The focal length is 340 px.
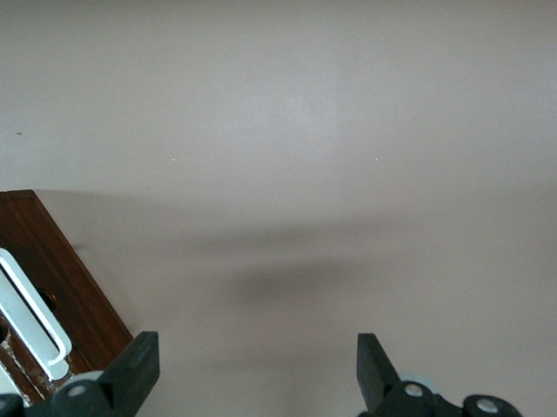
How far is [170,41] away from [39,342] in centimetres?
47.6

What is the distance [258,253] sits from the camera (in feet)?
1.932

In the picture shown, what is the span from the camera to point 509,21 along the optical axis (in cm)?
51.1

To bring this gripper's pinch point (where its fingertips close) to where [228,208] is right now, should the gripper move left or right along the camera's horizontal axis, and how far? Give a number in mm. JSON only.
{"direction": "left", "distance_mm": 77}

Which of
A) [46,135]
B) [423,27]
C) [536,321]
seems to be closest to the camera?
[423,27]

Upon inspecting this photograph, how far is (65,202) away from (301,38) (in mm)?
481

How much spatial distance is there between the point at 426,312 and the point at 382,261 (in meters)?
0.126

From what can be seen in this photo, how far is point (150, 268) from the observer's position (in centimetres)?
60.0

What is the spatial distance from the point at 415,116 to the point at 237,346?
19.96 inches

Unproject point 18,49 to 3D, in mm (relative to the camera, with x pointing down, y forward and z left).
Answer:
(-259, 535, 416)

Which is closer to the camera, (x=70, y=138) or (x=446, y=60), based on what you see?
(x=446, y=60)

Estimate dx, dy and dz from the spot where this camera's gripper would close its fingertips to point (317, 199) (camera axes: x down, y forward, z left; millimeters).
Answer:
(-75, 405, -73)

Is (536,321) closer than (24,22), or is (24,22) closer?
(24,22)

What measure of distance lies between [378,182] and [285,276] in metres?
0.227

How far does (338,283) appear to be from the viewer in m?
0.596

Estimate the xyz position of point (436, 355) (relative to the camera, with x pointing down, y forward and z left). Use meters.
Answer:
(0.263, 0.618, -0.287)

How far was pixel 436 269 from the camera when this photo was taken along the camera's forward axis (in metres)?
0.588

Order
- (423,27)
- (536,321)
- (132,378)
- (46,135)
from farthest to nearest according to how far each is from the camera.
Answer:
(536,321)
(46,135)
(423,27)
(132,378)

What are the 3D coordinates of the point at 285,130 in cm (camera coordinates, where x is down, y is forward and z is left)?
(-13.4, 54.9, -0.7)

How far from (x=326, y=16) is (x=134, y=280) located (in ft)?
1.791

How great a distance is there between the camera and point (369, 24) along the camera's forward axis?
515mm

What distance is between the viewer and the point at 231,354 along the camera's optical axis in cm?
62.8

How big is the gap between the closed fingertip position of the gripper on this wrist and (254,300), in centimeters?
45.6

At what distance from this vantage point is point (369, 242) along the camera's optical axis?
0.581 metres

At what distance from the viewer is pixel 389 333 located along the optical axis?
61.2 cm

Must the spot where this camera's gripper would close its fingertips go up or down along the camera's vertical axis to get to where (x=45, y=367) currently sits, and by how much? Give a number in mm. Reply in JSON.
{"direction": "down", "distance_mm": 155}

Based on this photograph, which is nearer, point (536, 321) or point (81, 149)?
point (81, 149)
